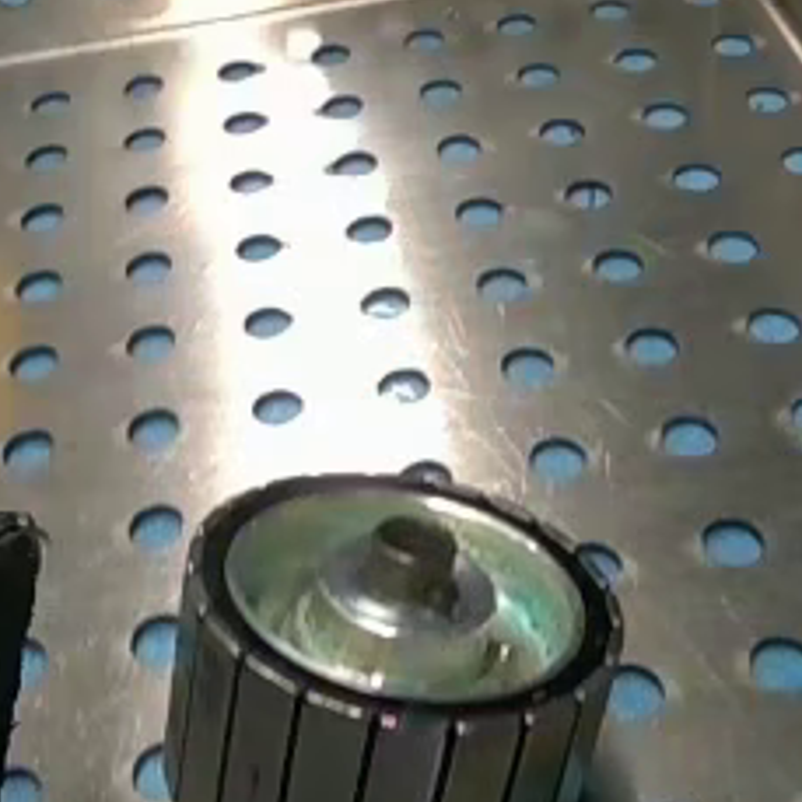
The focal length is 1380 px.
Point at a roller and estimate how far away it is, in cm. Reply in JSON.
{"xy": [390, 698], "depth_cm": 10.5}
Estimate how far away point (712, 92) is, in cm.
20.5
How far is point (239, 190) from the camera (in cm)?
20.2
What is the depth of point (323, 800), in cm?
10.9
